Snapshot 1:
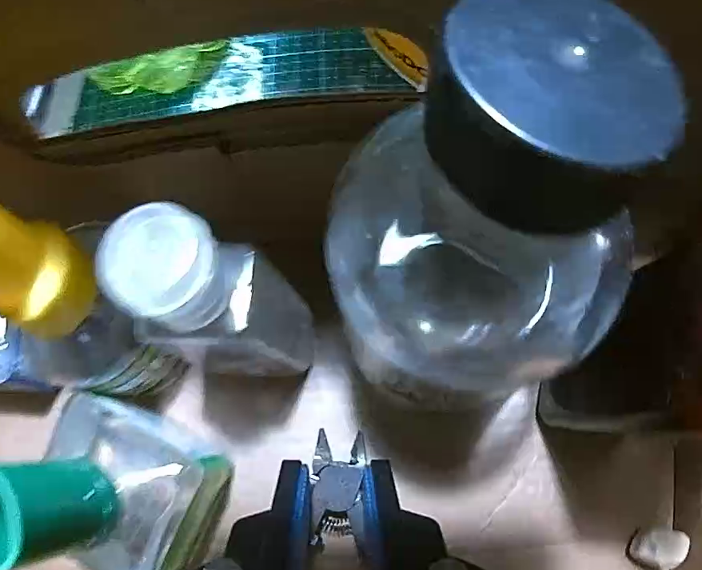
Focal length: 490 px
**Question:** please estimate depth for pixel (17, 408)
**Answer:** 18.8 cm

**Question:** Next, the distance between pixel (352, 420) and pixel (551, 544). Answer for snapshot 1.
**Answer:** 9.6 cm

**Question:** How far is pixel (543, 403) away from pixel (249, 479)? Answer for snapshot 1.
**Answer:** 11.8 cm

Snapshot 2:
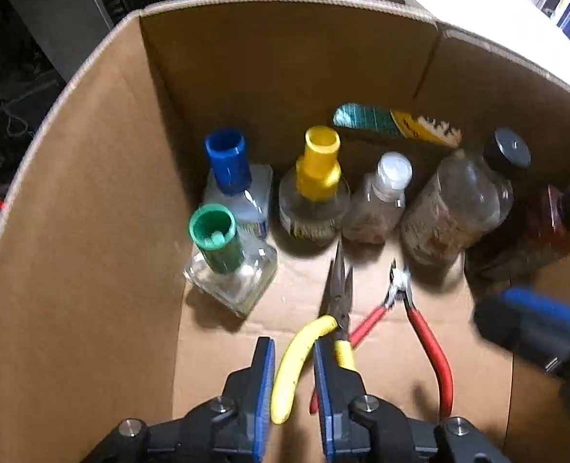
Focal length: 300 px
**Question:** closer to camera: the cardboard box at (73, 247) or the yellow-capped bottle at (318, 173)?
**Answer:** The cardboard box

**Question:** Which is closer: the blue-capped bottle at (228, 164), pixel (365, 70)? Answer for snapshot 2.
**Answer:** Pixel (365, 70)

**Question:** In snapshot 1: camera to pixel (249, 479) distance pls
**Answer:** 18.0 cm

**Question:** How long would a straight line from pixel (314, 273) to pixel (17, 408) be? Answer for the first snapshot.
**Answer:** 15.4 cm

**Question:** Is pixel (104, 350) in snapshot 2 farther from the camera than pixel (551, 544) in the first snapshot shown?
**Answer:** Nope

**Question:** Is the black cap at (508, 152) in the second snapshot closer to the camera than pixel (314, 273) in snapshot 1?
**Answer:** Yep

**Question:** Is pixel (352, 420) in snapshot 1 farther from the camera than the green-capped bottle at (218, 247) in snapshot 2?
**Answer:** Yep

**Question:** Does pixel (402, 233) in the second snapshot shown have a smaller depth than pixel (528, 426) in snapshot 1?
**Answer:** Nope

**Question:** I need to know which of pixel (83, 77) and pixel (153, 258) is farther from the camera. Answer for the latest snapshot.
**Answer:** Pixel (153, 258)

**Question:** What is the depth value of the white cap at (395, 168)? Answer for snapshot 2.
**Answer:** 16.2 cm

